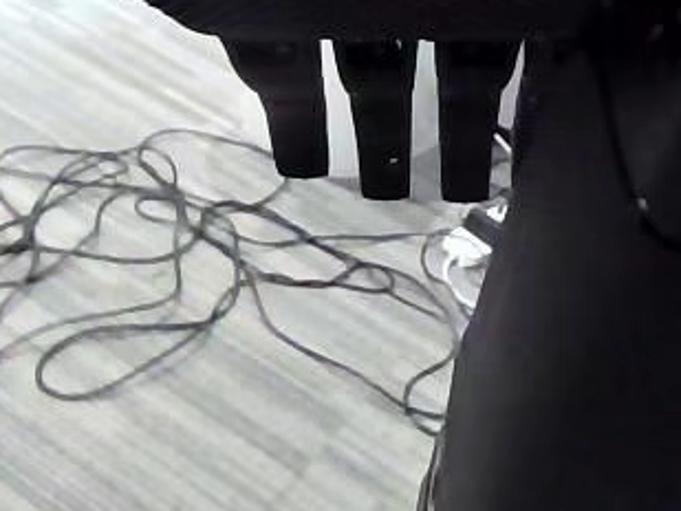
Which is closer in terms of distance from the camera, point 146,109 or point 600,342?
point 600,342

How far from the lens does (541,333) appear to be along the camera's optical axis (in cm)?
6.2

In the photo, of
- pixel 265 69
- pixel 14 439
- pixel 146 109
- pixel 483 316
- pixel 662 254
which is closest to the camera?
pixel 662 254

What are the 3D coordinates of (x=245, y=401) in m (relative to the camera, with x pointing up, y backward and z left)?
(-0.181, -0.869, 0.111)

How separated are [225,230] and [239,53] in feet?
3.496

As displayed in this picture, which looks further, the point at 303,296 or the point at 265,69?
the point at 303,296

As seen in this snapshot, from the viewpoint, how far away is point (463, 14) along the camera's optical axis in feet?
0.219

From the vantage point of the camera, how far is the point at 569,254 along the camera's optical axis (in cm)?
5.8

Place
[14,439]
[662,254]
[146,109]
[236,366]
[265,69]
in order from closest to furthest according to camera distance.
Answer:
[662,254] → [265,69] → [14,439] → [236,366] → [146,109]

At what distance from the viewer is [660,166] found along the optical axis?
4.9 centimetres

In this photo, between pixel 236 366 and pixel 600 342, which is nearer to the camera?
pixel 600 342

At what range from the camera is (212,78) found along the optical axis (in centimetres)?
156.4

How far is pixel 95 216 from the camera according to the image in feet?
3.606

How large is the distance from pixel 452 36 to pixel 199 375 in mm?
855

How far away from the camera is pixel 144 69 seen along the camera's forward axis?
148.9cm

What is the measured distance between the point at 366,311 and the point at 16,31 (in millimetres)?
911

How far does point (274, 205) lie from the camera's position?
126.7 cm

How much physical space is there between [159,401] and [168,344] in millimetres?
98

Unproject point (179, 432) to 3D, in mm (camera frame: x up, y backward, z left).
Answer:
(-202, -817, 176)

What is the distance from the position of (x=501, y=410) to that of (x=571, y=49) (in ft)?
0.123

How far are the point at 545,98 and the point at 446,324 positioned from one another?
106.3 cm

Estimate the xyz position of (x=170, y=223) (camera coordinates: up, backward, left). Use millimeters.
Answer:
(50, -1136, 259)

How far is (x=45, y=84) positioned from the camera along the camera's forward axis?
4.352ft
